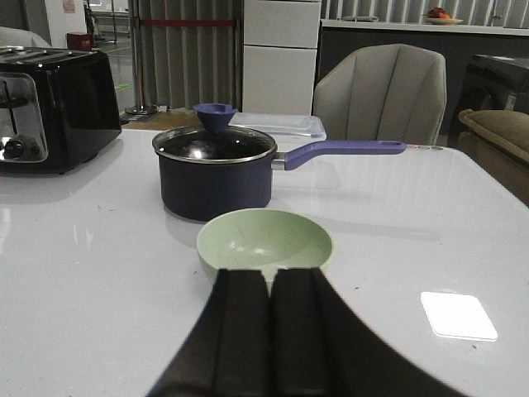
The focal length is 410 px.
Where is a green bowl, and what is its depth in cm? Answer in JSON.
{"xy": [266, 241], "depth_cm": 46.5}
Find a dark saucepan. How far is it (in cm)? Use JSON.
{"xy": [216, 174], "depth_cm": 51.5}
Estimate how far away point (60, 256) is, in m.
0.46
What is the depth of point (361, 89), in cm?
155.4
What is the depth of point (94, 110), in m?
0.73
